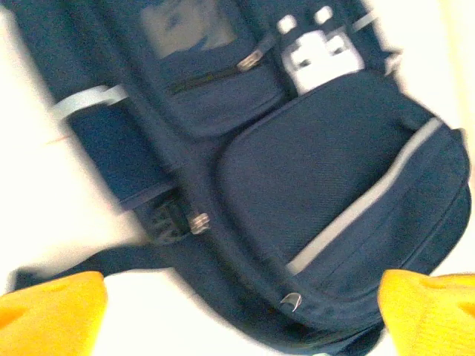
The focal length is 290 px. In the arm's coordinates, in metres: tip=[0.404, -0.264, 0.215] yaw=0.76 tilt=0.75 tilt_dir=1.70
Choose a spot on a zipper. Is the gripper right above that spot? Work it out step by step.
Zipper: at (253, 61)
Spot straight below the gripper: (139, 243)
Gap right in the image ≈ 0.079 m
Gap up in the image ≈ 0.158 m
Image right, in the arm's axes = (cos(yaw), sin(yaw)) = (cos(0.76), sin(0.76)) = (0.725, 0.689)
Image up, in the arm's axes = (-sin(yaw), cos(yaw)) = (-0.689, 0.725)
Move = gap right × image right + gap up × image up = 0.079 × (0.725, 0.689) + 0.158 × (-0.689, 0.725) = (-0.052, 0.169) m
New position = tip + move = (0.404, -0.264) + (-0.052, 0.169) = (0.352, -0.095) m
Length of the move = √((-0.052)² + 0.169²) = 0.177 m
Lined up (within 0.02 m)? 0.177 ≥ 0.02, so no
